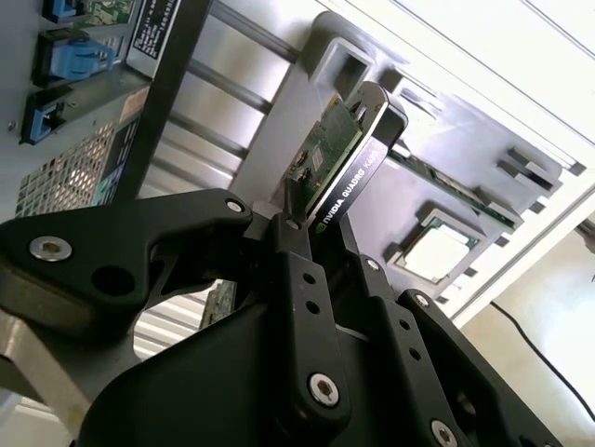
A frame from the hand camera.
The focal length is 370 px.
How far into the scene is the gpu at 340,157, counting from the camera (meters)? 0.124 m.
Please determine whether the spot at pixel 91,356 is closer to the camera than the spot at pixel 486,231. Yes.
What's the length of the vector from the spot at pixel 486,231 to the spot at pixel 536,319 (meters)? 1.617 m.
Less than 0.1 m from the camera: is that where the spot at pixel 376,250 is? No.
